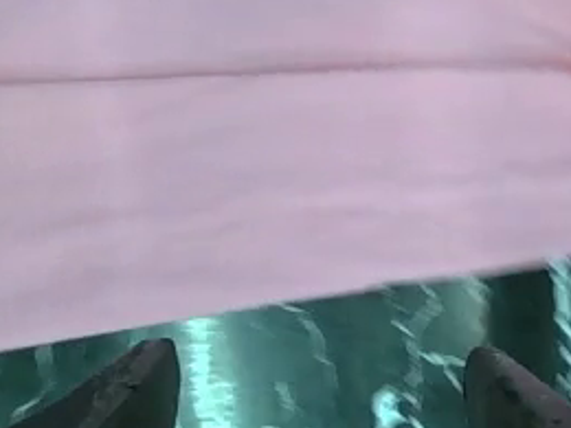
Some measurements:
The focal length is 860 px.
* **farther item, the surface at [45, 200] vs the surface at [497, 244]:** surface at [497, 244]
* **true distance the surface at [45, 200] to the surface at [319, 60] (inches):** 5.1
* **the surface at [56, 69]–the surface at [497, 244] distance (inches):** 8.2
* **farther target (the surface at [501, 323], the surface at [56, 69]):** surface at [501, 323]
* **camera range to the surface at [209, 121] (inches):** 14.1
